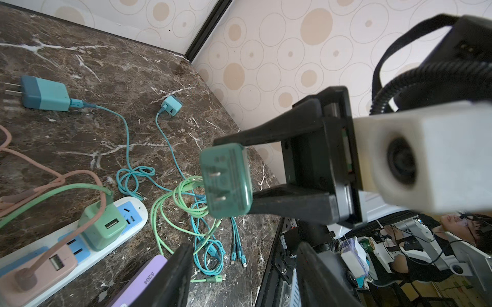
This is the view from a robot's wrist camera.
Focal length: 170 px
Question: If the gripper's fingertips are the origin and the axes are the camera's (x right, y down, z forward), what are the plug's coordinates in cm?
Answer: -0.9, -3.6, 0.6

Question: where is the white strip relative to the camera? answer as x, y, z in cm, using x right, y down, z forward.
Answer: -15.9, 8.0, 26.0

